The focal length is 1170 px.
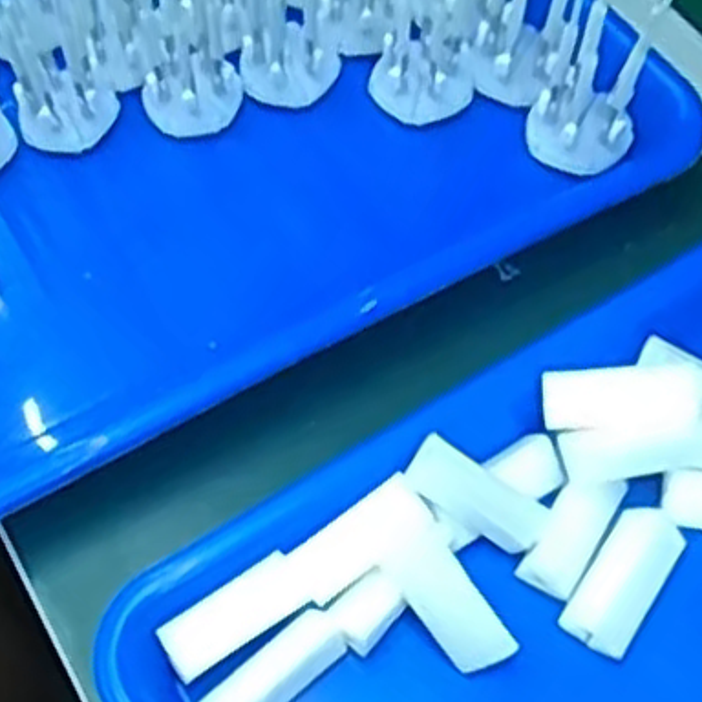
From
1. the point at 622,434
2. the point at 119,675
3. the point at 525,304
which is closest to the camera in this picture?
the point at 119,675

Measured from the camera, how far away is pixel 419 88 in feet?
1.524

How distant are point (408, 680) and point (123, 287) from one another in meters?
0.179

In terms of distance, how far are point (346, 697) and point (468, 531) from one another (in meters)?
0.064

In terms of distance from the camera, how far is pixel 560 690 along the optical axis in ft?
1.161

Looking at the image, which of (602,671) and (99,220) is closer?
(602,671)

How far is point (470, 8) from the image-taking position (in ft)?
1.549

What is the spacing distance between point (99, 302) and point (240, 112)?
98mm

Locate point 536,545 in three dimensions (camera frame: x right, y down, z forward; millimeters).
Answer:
(58, 61, 370)

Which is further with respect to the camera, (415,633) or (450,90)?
(450,90)

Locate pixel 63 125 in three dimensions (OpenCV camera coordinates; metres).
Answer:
(-0.111, -0.087, 0.449)

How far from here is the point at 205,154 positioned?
18.11 inches

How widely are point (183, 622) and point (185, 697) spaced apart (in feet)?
0.074

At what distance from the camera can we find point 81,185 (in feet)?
1.483

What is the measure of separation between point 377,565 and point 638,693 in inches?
3.38

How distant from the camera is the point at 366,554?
35.7 centimetres

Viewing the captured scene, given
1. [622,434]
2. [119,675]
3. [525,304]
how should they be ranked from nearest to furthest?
[119,675] → [622,434] → [525,304]

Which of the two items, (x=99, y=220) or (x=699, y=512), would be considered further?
(x=99, y=220)

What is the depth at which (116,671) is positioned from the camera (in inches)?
13.15

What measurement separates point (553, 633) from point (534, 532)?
0.104 ft

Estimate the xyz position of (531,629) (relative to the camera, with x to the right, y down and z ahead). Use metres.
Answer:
(0.055, 0.085, 0.360)

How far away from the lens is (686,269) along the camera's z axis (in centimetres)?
40.7

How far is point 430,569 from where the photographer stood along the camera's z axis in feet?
1.166
